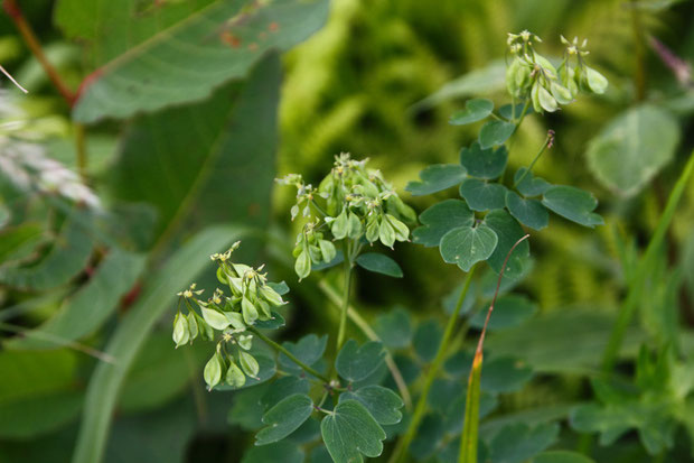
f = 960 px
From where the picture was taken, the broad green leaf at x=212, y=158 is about 44.3cm away.
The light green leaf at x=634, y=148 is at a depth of 41.0cm.
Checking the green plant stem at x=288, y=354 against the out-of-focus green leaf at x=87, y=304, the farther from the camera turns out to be the out-of-focus green leaf.
